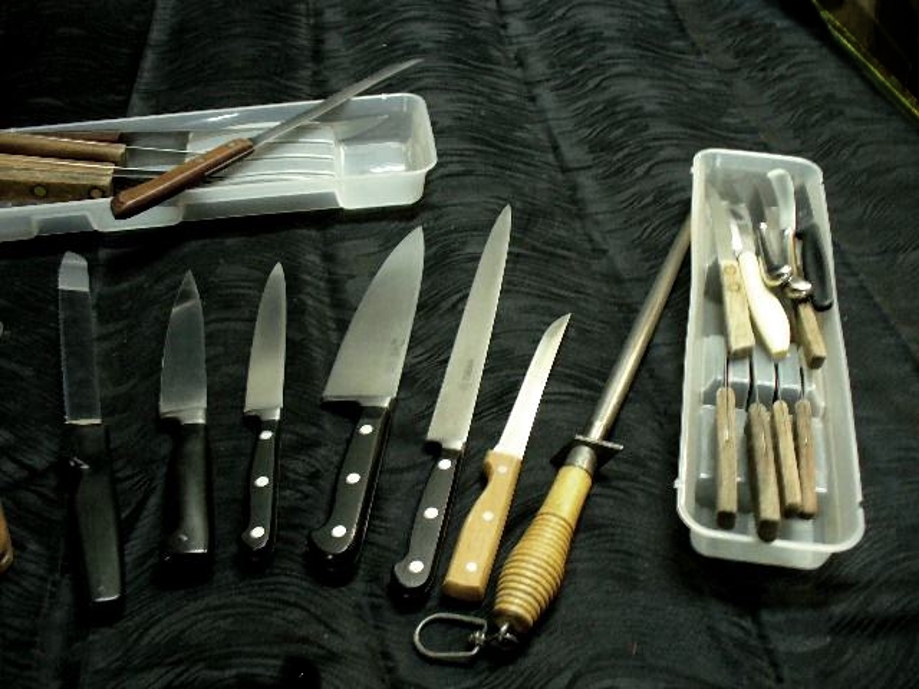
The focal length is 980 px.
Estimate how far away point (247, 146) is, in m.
0.771
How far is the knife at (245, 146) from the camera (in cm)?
77.8
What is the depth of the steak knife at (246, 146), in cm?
77.8
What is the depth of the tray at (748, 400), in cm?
66.3
